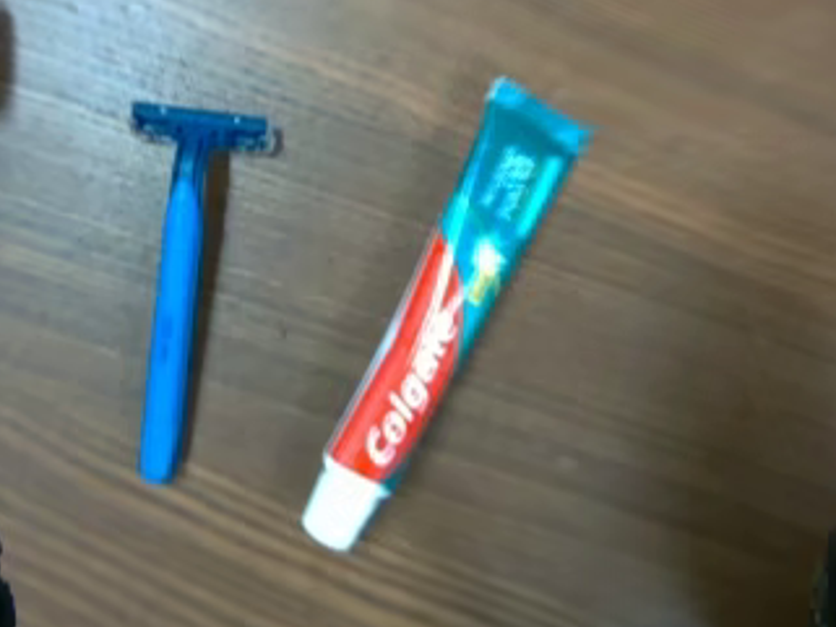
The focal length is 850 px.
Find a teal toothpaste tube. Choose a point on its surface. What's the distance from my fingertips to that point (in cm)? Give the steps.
Where the fingertips would meet: at (403, 566), depth: about 9.5 cm
Teal toothpaste tube: at (529, 139), depth: about 25.0 cm
Forward = object depth - fingertip depth = 25.0 - 9.5 = 15.5 cm
Right of the fingertips: about 3.6 cm
Down from the fingertips: about -7.2 cm
Total distance = sqrt(forward^2 + right^2 + down^2) = sqrt(15.5^2 + 3.6^2 + (-7.2)^2) = 17.5 cm
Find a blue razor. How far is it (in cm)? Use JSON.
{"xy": [207, 133], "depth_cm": 24.8}
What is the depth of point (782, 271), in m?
0.26
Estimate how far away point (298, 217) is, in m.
0.26
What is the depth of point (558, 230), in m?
0.26
